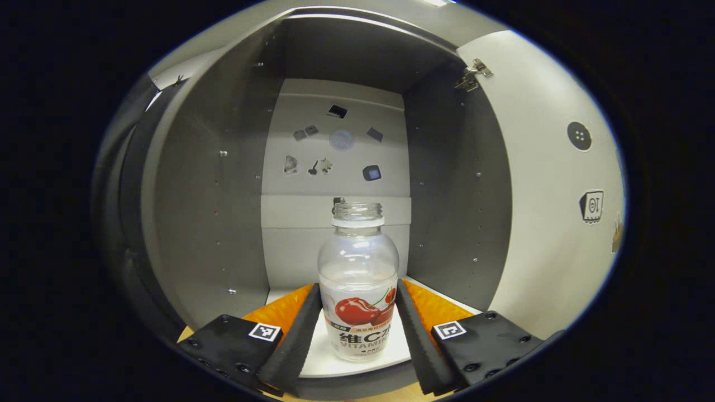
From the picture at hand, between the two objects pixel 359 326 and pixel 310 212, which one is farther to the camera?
pixel 310 212

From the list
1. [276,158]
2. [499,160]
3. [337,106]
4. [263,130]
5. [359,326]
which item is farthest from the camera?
[337,106]

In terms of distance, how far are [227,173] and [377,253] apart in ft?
0.62

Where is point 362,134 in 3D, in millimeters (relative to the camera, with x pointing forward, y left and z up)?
(416, -18, 196)

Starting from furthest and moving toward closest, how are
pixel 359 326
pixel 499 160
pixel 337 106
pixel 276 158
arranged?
pixel 337 106 > pixel 276 158 > pixel 499 160 > pixel 359 326

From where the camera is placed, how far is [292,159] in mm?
365

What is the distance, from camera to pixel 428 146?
367 millimetres

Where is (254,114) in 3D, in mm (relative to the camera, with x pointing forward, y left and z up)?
(226, 166, 166)

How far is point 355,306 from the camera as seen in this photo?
0.345 feet

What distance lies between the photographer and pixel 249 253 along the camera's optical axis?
240 millimetres

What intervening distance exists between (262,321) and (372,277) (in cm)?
8.0

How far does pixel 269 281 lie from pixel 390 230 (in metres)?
0.31

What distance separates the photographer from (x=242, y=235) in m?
0.22

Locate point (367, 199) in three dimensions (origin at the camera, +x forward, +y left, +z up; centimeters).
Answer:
(39.8, -2.7, 1.0)

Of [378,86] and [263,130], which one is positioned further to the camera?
[378,86]

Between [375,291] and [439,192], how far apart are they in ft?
0.96

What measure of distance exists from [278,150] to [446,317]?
41.8 cm

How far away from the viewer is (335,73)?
0.36 metres

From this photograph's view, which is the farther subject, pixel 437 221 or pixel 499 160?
pixel 437 221

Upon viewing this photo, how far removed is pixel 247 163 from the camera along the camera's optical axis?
0.24 metres

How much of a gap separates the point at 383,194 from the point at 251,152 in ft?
0.98

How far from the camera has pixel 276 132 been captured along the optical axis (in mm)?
356

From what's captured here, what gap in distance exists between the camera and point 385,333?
0.12 m
